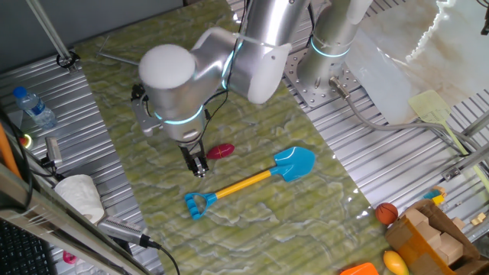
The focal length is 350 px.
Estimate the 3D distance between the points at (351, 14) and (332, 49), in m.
0.142
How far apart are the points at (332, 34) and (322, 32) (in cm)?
3.2
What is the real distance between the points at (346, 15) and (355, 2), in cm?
5.6
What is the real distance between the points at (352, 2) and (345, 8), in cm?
2.9
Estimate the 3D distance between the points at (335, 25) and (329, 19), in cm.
2.3
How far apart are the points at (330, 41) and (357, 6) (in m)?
0.152
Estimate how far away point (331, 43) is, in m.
1.033
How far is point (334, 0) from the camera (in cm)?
92.1
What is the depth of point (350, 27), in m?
0.980
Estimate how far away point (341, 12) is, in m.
0.937
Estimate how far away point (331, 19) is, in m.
0.976
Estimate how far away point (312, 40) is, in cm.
109.8
